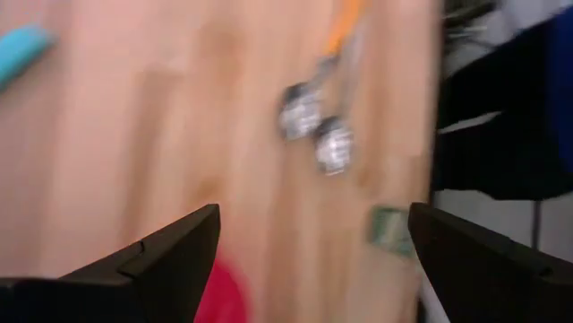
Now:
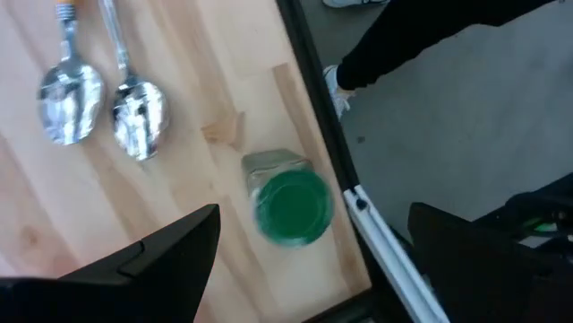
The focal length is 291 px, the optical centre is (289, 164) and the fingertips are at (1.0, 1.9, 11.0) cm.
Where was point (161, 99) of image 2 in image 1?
[351, 139]
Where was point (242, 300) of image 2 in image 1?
out of view
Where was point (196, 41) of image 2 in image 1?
[380, 117]
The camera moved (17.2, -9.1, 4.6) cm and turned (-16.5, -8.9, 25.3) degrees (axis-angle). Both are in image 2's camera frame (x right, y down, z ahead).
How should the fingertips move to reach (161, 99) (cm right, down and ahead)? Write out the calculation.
Match in image 1: (351, 139)
Lens distortion: small
Without the rotation = (351, 139) rotated by (16.5, 8.9, -25.3) degrees = (367, 10)
Disparity in x = 367 − 161 = 206 px
Pixels from centre = 367 − 289 = 78 px
Depth = (focal length × move right − pixels from centre × move ahead) / disparity = (291 × 17.2 − 78 × 4.6) / 206 = (5005.2 − 358.8) / 206 = 4646.4 / 206 = 22.6 cm
Right of the camera = (x − centre x) × depth / focal length = (161 − 289) × 22.6 / 291 = -9.9 cm
Down from the camera = (y − centre y) × depth / focal length = (99 − 164) × 22.6 / 291 = -5.0 cm
From the fingertips = (right, down, depth) − fingertips = (-9.9, -5.0, 22.6) − (1.0, 1.9, 11.0) = (-10.9, -6.9, 11.6) cm
Between the fingers? no
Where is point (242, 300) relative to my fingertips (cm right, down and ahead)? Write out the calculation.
Match in image 1: out of view, so can't triangulate
Depth ≈ 27.1 cm
Right of the camera = (x − centre x) × depth / focal length = (242 − 289) × 27.1 / 291 = -4.4 cm
Down from the camera = (y − centre y) × depth / focal length = (300 − 164) × 27.1 / 291 = 12.7 cm
From the fingertips = (right, down, depth) − fingertips = (-4.4, 12.7, 27.1) − (1.0, 1.9, 11.0) = (-5.4, 10.8, 16.1) cm
Between the fingers? no
